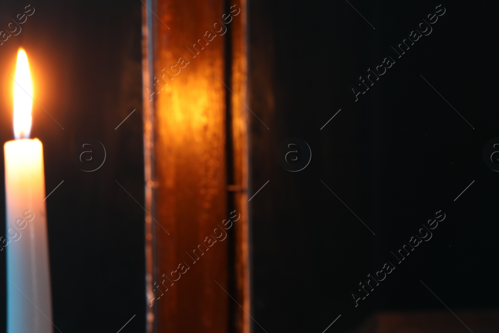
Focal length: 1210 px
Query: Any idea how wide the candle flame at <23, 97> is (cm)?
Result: 0.9
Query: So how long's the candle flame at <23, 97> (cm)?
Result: 4.3
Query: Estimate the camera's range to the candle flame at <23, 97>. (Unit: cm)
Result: 58.1
